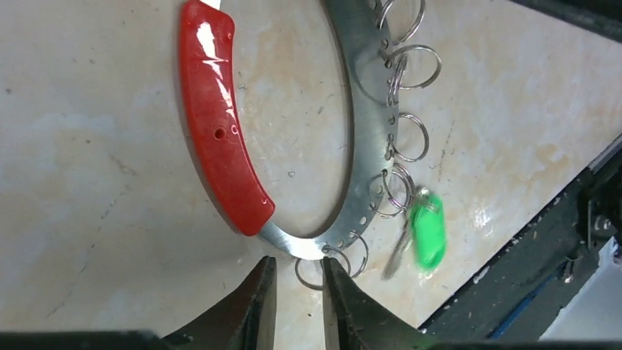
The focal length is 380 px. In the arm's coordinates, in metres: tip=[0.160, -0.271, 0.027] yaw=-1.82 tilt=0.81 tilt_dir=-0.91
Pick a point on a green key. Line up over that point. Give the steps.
Green key: at (427, 212)
Spot straight below the gripper: (278, 249)
Gap right in the image ~ 0.093 m
Gap up in the image ~ 0.004 m
Image right, in the arm's axes = (cos(yaw), sin(yaw)) = (cos(-1.82), sin(-1.82)) = (-0.247, -0.969)
Image up, in the arm's axes = (-sin(yaw), cos(yaw)) = (0.969, -0.247)
Move = gap right * image right + gap up * image up = 0.093 * (-0.247, -0.969) + 0.004 * (0.969, -0.247) = (-0.019, -0.091) m
Goal = tip + move = (0.160, -0.271) + (-0.019, -0.091) = (0.141, -0.362) m
Length of the move = sqrt((-0.019)**2 + (-0.091)**2) = 0.093 m
Lined up before the move (within 0.02 m)? 0.093 >= 0.02, so no
